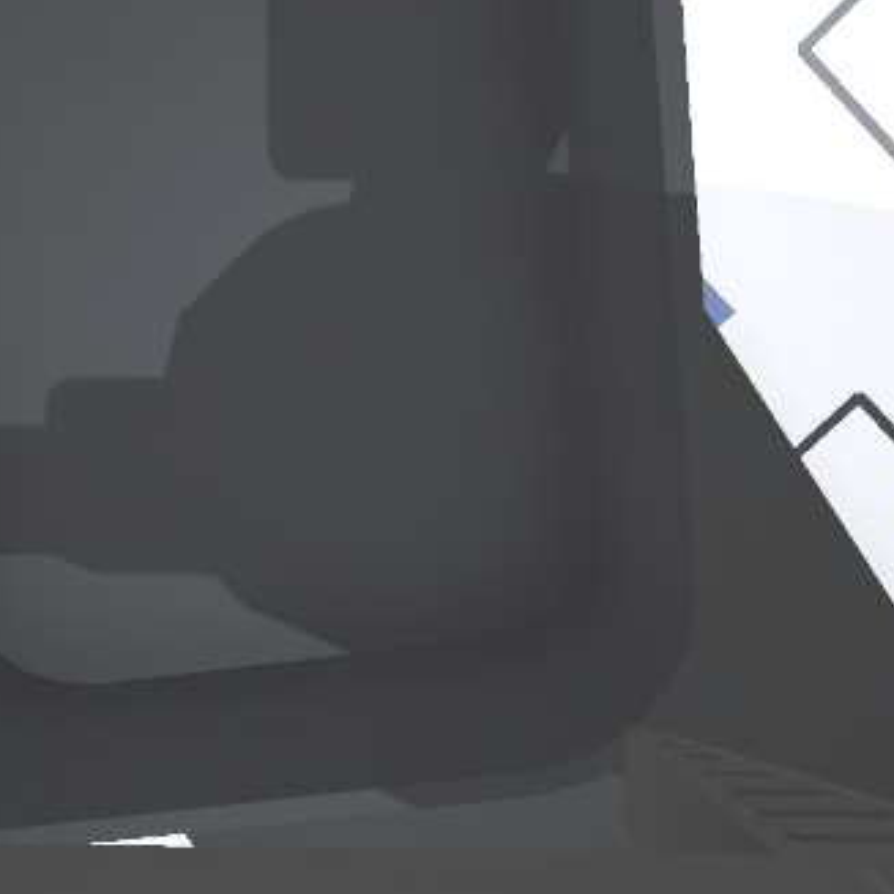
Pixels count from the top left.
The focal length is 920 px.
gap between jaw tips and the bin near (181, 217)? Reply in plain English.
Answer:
My estimate: 7.0 inches.
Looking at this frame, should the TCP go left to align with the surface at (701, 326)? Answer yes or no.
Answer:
no
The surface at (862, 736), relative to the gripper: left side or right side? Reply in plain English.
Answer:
It's right for the surface at (862, 736).
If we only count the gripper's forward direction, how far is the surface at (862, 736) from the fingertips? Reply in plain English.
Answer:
6.1 inches more.
